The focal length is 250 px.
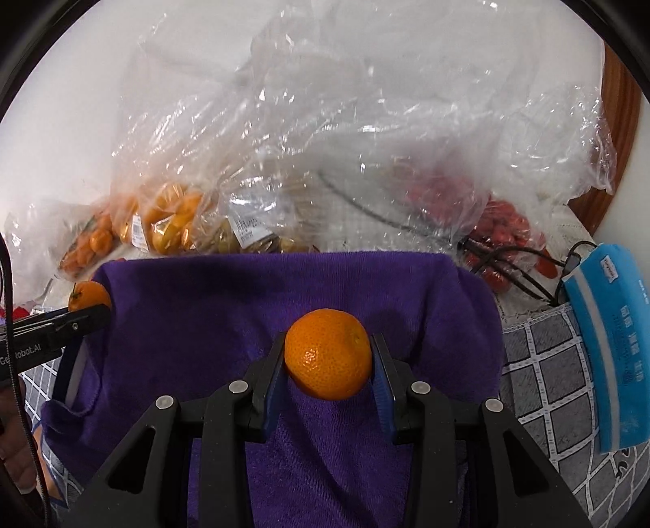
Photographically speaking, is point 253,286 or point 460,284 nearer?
point 460,284

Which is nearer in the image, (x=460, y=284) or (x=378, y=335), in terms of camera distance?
(x=378, y=335)

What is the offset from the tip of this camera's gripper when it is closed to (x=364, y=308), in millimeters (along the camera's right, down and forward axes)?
(21, -17, 27)

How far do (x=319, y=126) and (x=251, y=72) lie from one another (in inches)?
4.21

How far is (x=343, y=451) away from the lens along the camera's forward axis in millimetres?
112

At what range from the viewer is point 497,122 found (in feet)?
0.285

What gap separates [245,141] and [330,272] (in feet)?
0.400

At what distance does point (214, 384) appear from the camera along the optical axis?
142mm

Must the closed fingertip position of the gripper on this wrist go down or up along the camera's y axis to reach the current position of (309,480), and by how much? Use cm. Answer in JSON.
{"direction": "down", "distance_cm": 7.4}

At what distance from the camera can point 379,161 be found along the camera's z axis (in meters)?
0.128

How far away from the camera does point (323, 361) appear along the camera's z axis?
0.091 metres

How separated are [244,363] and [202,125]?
0.210 metres

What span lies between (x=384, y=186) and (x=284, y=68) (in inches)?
4.32

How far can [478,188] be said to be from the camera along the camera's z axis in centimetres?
12.9

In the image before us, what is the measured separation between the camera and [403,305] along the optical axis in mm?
146

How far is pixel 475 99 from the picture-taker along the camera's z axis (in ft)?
0.260

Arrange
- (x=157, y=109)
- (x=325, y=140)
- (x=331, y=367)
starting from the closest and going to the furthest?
1. (x=331, y=367)
2. (x=325, y=140)
3. (x=157, y=109)

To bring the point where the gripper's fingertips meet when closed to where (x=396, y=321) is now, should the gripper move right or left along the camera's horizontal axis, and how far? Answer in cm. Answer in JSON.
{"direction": "right", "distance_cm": 3.9}

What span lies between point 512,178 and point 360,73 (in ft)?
0.598

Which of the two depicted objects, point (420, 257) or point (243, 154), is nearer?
point (420, 257)

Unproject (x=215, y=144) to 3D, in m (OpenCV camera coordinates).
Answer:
(-0.104, -0.120, 0.187)

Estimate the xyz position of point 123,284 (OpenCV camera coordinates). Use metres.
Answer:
(-0.199, 0.008, 0.181)

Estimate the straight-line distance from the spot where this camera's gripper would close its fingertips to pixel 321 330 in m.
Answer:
0.035

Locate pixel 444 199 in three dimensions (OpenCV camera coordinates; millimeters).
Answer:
(74, -50, 144)

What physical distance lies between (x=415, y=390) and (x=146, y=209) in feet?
0.973

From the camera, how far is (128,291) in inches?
7.16

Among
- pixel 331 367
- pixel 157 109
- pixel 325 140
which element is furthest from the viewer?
pixel 157 109
